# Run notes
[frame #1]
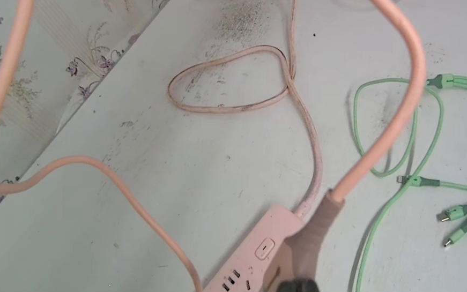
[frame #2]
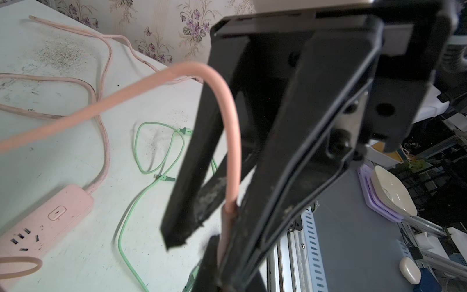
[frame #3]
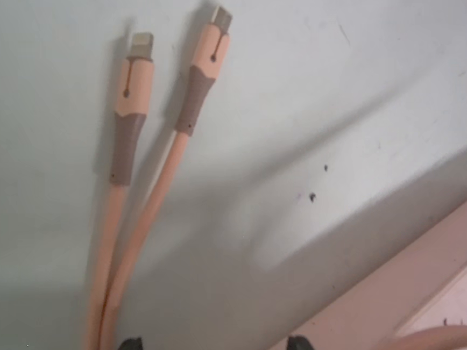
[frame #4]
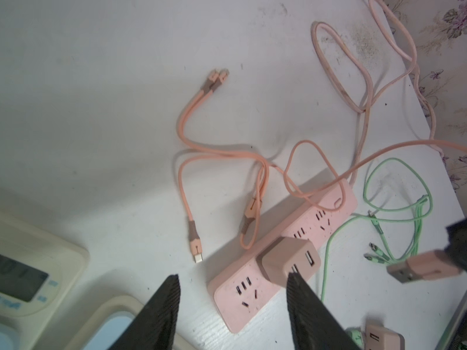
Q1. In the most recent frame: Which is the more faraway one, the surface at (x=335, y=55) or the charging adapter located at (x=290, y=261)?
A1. The surface at (x=335, y=55).

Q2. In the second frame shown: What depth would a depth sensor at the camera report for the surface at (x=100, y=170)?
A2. 33.6 cm.

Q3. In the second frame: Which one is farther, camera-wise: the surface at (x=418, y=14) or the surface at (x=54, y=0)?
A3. The surface at (x=54, y=0).

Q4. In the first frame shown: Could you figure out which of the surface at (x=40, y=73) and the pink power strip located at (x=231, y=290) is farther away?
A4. The surface at (x=40, y=73).

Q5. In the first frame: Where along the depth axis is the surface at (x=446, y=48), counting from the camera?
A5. 40.3 cm.

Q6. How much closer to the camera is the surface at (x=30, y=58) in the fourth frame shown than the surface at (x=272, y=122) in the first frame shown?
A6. 26.2 cm.

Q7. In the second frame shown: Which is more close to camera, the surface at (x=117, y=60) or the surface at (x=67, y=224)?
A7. The surface at (x=67, y=224).

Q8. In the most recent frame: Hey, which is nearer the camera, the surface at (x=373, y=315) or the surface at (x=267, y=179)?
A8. The surface at (x=267, y=179).

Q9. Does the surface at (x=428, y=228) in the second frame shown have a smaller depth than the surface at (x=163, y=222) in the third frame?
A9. Nope.

